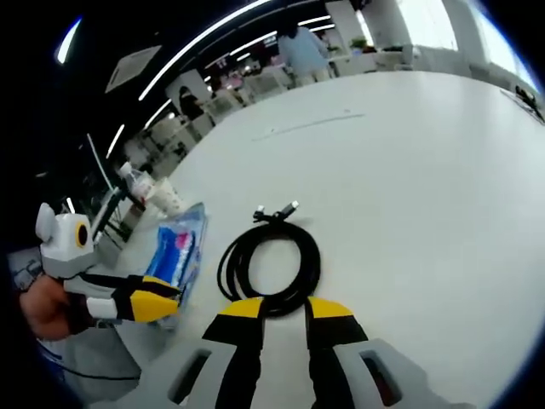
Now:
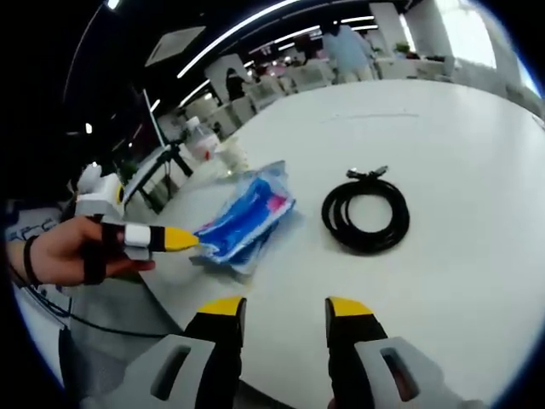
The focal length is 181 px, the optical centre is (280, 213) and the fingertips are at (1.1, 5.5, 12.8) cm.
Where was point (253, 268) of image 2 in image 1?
[176, 321]
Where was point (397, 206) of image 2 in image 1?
[305, 257]
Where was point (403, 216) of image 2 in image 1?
[312, 268]
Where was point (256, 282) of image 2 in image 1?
[182, 333]
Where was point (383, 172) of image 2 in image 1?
[291, 211]
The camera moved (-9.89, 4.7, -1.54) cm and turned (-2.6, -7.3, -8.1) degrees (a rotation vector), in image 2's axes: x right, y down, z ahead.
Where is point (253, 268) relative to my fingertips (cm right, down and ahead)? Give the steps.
Match in image 1: (176, 321)
Lens distortion: too large to triangulate
Depth ≈ 21.7 cm
Right of the camera ≈ -3.4 cm
Down from the camera ≈ 7.0 cm
Offset = (right, down, depth) - fingertips = (-3.4, 7.0, 21.7) - (1.1, 5.5, 12.8) = (-4.5, 1.5, 8.9) cm
Would closing now pinch that exact spot? no
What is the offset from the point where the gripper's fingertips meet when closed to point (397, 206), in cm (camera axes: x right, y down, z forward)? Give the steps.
Match in image 1: (305, 257)
Lens distortion: too large to triangulate
Depth ≈ 18.1 cm
Right of the camera ≈ 13.8 cm
Down from the camera ≈ -0.8 cm
Offset = (right, down, depth) - fingertips = (13.8, -0.8, 18.1) - (1.1, 5.5, 12.8) = (12.7, -6.3, 5.3) cm
Would closing now pinch that exact spot? no
